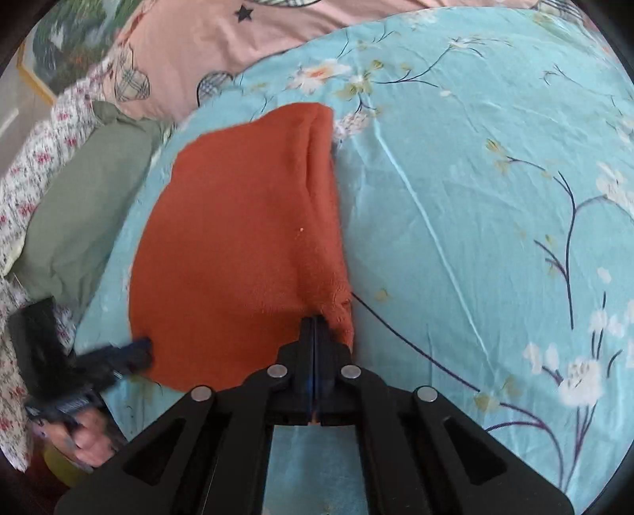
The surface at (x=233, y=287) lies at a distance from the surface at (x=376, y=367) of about 95 mm.
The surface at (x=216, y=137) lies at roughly 271 mm from the camera.
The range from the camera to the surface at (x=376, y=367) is 99 mm.
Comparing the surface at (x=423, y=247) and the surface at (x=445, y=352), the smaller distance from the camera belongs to the surface at (x=445, y=352).
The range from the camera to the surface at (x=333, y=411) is 64 mm.
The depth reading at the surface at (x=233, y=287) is 144 mm.
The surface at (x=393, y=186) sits 149 mm from the camera.
